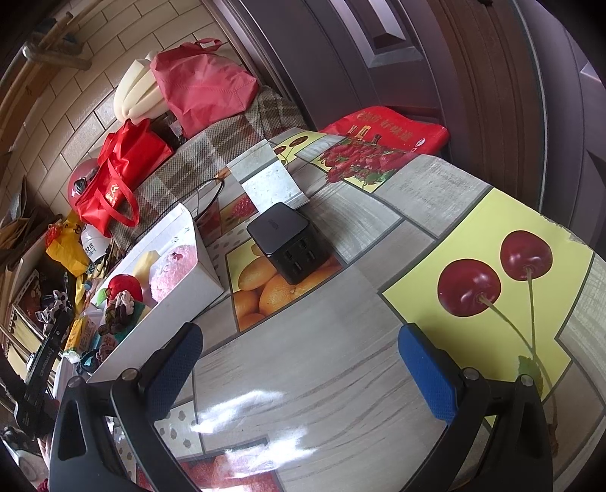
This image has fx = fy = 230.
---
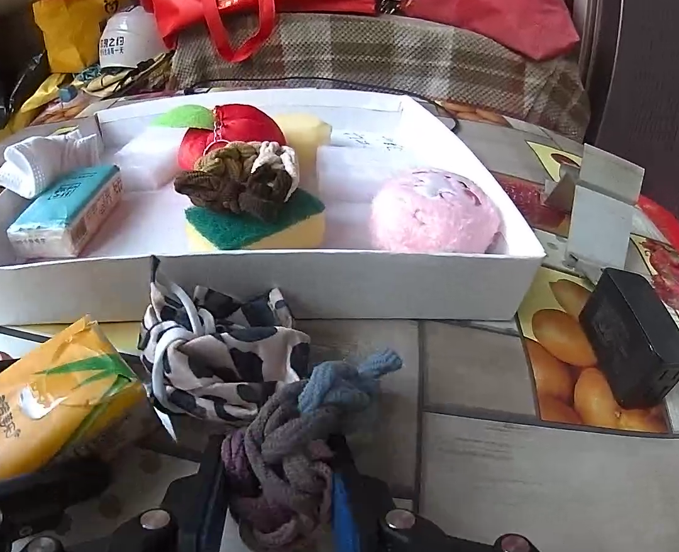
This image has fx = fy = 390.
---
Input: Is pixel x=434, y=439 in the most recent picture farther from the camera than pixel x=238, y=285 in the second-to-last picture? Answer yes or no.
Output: No
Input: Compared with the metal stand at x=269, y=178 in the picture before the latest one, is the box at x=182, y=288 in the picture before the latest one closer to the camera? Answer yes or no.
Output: Yes
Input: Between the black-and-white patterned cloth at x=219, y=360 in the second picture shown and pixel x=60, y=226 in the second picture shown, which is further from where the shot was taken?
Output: Pixel x=60, y=226 in the second picture shown
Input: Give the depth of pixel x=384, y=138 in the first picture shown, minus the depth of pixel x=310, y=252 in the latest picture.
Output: 33.8 centimeters
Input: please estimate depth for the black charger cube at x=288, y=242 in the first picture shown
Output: Roughly 16.2 centimeters
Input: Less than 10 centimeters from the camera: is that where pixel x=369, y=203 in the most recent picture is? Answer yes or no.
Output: No
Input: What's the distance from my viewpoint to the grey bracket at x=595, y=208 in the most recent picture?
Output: Roughly 23.1 centimeters
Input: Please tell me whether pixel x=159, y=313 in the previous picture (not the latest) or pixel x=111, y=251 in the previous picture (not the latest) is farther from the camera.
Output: Pixel x=111, y=251 in the previous picture (not the latest)
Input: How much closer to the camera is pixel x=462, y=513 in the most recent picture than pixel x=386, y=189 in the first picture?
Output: 8.4 centimeters
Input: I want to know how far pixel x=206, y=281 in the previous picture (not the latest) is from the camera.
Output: Roughly 20.1 centimeters
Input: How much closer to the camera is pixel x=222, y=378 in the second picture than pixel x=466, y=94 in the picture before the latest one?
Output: 14.8 centimeters
